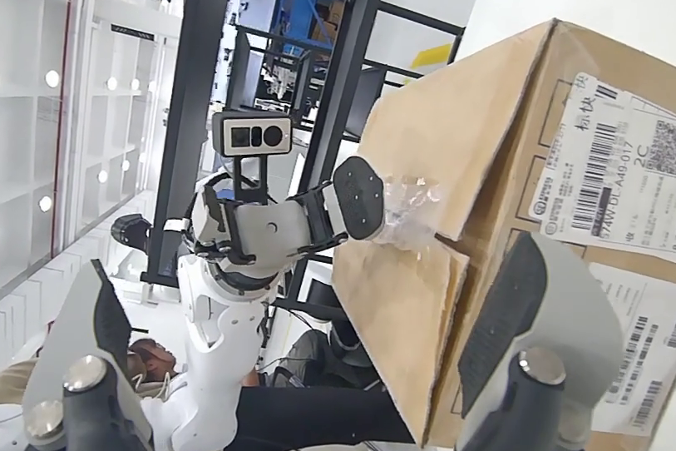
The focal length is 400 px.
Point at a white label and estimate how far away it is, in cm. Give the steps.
Pixel: (634, 177)
Opposite edges: (613, 248), (663, 109)
Apparent size = sqrt((663 - 613)^2 + (248 - 109)^2) = 148 px
Physical size ≈ 8.3 cm
Depth = focal length * physical size / apparent size = 400 * 8.3 / 148 = 22.4 cm
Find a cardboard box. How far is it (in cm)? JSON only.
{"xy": [560, 131], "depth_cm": 21.1}
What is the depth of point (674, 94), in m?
0.214
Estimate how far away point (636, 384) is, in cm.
24.7
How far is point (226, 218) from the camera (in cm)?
28.9
